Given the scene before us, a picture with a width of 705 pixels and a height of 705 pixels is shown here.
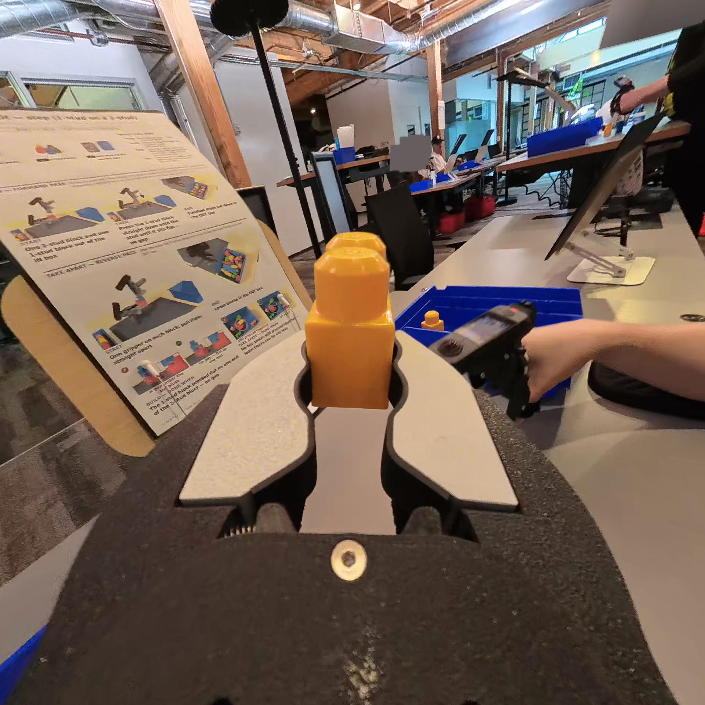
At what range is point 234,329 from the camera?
1.403 feet

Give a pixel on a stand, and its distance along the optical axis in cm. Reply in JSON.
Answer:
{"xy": [621, 271], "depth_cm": 80.8}

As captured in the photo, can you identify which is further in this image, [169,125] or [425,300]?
[425,300]

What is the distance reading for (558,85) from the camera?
4.895 m

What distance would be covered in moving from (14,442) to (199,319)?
9.465ft

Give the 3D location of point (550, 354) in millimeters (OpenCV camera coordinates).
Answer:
(228, 2, 340)

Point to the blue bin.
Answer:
(496, 301)

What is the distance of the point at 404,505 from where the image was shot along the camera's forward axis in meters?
0.075

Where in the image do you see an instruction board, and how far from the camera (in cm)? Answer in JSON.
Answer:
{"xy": [126, 267], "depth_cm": 35.3}

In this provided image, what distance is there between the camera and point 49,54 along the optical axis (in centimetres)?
255.8

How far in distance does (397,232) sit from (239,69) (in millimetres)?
4931

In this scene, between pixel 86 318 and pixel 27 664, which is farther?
pixel 86 318

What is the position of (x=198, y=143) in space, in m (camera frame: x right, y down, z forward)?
(-2.034, -2.763, 3.915)

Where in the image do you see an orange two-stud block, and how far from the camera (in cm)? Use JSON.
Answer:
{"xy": [349, 324], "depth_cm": 10.3}

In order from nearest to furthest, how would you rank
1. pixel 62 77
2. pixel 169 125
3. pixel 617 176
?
pixel 169 125
pixel 617 176
pixel 62 77

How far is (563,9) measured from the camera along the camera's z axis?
422.8 cm

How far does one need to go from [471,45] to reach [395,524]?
7.224 meters

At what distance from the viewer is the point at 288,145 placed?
1809 millimetres

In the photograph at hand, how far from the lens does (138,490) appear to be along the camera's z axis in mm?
63

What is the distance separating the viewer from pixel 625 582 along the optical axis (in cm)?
26.3

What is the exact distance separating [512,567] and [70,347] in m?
0.420

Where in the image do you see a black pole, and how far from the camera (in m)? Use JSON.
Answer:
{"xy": [282, 126], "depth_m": 1.775}

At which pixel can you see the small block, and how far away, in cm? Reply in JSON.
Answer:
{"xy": [432, 320], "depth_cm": 57.8}
